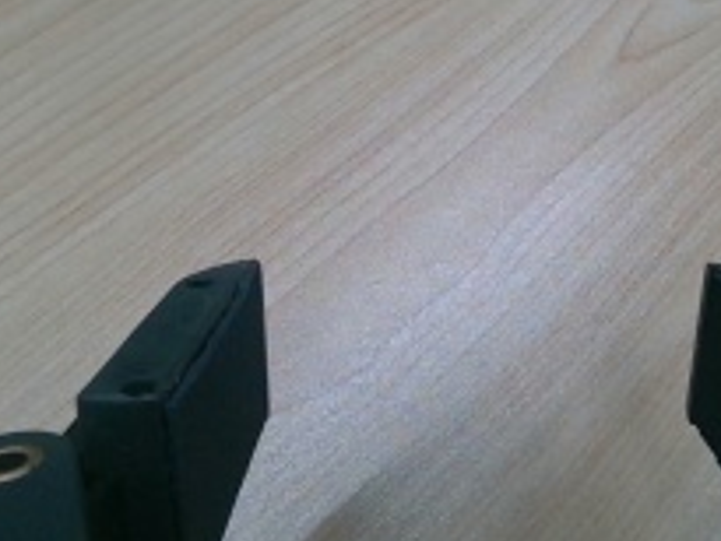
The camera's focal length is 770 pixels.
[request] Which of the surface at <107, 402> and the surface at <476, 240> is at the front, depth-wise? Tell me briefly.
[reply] The surface at <107, 402>, by the look of it.
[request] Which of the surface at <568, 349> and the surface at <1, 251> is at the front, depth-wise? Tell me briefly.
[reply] The surface at <568, 349>, by the look of it.
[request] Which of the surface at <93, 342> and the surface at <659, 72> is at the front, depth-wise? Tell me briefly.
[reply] The surface at <93, 342>, by the look of it.
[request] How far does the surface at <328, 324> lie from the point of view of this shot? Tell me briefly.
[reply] The depth is 14.1 centimetres.
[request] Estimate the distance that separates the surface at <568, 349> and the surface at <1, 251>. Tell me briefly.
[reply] Around 11.2 centimetres, point to point.
